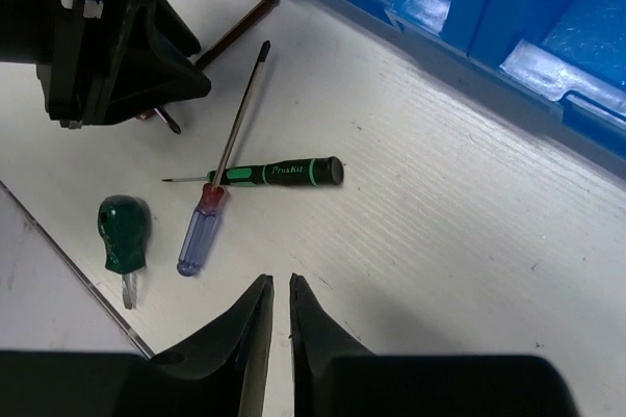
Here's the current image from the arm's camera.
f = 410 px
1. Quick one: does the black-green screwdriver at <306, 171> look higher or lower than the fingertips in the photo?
The black-green screwdriver at <306, 171> is higher in the photo.
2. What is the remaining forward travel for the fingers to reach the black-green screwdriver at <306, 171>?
Approx. 10 centimetres.
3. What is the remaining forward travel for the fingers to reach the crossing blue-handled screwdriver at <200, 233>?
Approx. 10 centimetres.
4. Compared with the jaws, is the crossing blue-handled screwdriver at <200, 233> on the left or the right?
Hmm, left.
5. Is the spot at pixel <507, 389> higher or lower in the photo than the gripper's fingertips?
In the photo, the spot at pixel <507, 389> appears lower than the gripper's fingertips.
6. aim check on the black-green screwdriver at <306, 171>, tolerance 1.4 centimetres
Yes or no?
No
